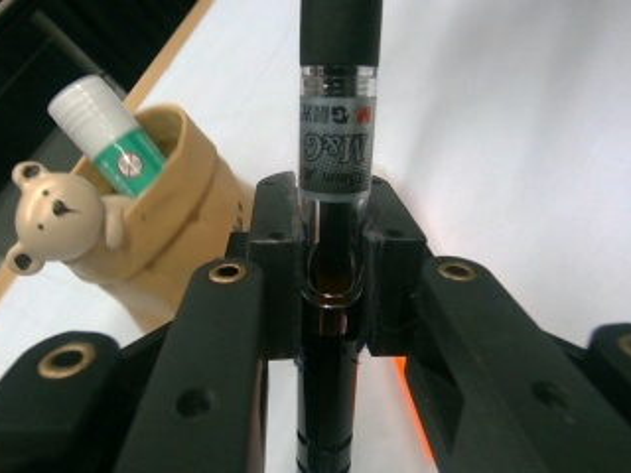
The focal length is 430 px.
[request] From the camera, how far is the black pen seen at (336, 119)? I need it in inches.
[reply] Around 3.3 inches
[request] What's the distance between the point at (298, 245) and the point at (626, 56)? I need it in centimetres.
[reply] Around 17.7 centimetres
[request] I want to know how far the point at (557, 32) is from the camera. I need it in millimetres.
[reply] Around 204 millimetres
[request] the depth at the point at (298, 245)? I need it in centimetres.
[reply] Around 8.5 centimetres
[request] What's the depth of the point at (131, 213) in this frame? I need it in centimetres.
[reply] Around 14.2 centimetres
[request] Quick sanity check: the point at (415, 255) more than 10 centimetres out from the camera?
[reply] No
